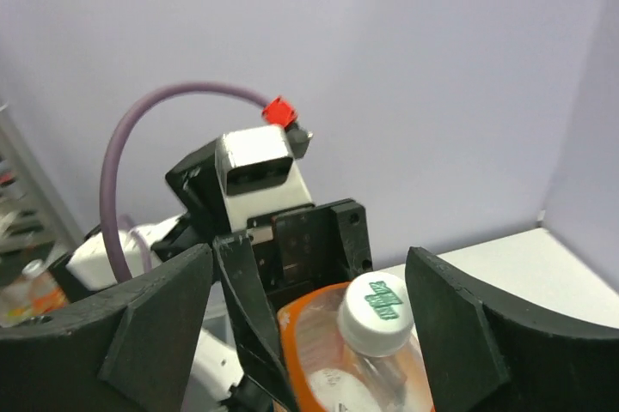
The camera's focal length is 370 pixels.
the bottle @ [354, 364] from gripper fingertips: 6 centimetres
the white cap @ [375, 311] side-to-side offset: 3 centimetres right
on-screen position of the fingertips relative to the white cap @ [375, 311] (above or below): above
